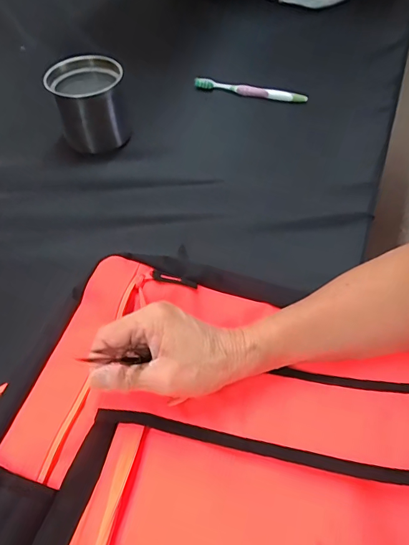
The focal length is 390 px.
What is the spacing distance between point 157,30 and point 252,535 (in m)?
1.255

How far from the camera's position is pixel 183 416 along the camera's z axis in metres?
0.316

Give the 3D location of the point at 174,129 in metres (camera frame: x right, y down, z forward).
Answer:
(-0.057, -0.267, 0.725)

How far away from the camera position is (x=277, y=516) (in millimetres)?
289

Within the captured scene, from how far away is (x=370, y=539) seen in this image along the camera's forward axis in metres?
0.277

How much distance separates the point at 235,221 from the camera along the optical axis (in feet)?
1.521

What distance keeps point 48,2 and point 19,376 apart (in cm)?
85.7

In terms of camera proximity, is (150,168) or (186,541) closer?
(186,541)

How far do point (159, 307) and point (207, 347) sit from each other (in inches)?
1.88

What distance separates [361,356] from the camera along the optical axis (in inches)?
13.25

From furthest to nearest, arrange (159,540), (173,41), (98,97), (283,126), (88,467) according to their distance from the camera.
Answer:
(173,41)
(283,126)
(98,97)
(88,467)
(159,540)

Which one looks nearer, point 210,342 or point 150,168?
point 210,342

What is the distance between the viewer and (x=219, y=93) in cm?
66.8

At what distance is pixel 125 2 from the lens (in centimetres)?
108.0

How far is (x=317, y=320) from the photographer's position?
1.029 ft

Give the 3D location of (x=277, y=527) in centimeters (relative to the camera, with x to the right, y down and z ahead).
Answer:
(5.4, 18.8, 28.6)

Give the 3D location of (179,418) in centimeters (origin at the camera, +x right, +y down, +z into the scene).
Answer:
(-2.0, 11.9, 31.6)

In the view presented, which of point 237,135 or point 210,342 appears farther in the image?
point 237,135

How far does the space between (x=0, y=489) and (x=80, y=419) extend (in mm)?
71

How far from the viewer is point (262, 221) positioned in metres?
0.466

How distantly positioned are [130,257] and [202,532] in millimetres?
241

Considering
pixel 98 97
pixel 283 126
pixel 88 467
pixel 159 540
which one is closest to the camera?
pixel 159 540

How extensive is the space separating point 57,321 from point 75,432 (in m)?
0.101
